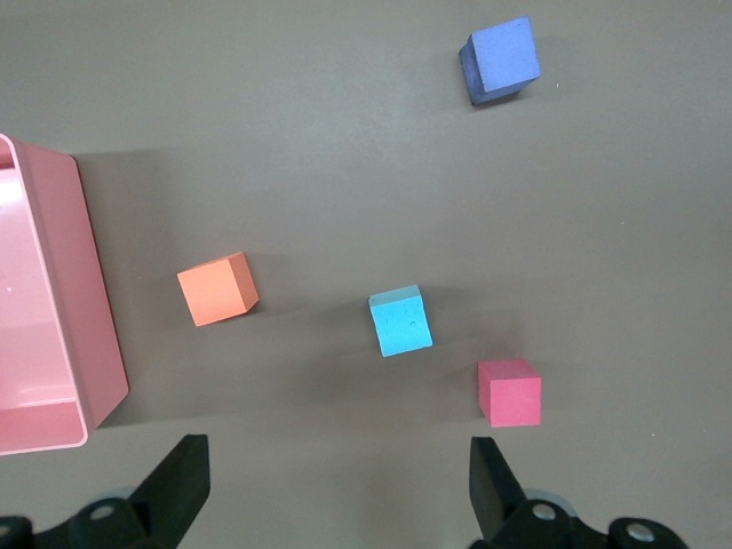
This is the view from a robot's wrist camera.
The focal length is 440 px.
<question>If I want a cropped picture showing the sky-blue cube at (397, 309) without the block at (220, 291), should I cut from the right or left side?</question>
<answer>left</answer>
<question>If a person described the block at (220, 291) as being to the left of the sky-blue cube at (397, 309) here, did they make an error?</question>
<answer>no</answer>
<question>Scanning sideways across the image, starting from which edge, right or left, would the pink bin at (41, 203) turn up sooner?</question>
<answer>left</answer>
